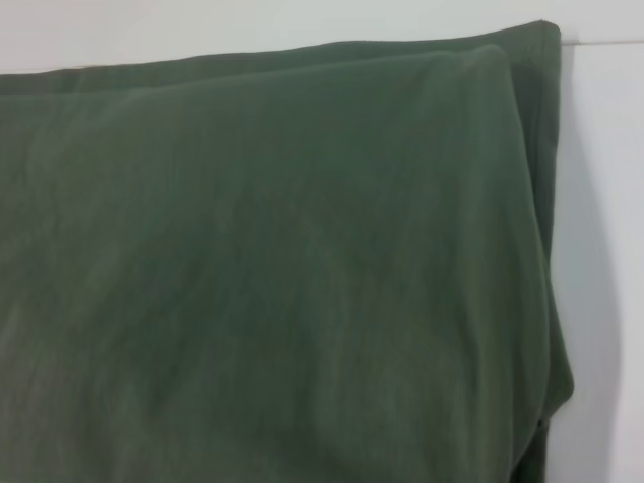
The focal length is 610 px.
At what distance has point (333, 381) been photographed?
0.230 meters

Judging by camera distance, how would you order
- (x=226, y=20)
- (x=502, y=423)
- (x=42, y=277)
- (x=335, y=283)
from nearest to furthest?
(x=502, y=423)
(x=335, y=283)
(x=42, y=277)
(x=226, y=20)

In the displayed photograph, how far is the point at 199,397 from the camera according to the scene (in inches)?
9.69

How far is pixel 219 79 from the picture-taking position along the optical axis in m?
0.343

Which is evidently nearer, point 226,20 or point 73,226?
point 73,226

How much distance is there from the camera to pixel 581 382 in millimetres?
213

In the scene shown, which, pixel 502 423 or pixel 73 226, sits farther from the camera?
pixel 73 226

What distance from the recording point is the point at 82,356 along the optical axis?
0.894ft

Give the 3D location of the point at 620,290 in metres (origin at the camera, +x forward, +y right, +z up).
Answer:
(0.225, 0.108, -0.018)

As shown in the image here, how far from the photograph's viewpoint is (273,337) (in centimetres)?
25.0

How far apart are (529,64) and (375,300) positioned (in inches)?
5.35

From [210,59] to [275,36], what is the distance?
1.56 inches

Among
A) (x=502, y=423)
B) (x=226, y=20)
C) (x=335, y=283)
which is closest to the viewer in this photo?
(x=502, y=423)

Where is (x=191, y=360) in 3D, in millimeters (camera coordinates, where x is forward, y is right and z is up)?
(256, -54, -49)

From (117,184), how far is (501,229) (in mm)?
196

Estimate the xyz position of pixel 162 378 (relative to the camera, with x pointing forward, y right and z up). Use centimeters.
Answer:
(25.5, -6.6, -5.7)

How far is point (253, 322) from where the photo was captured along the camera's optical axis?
10.10 inches

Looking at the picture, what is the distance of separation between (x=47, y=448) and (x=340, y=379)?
126 mm

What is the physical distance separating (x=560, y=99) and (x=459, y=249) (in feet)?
0.299

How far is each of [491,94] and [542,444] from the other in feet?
0.476

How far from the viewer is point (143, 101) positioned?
1.152 ft

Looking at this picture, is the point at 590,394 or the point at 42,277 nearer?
the point at 590,394

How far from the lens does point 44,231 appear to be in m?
0.319
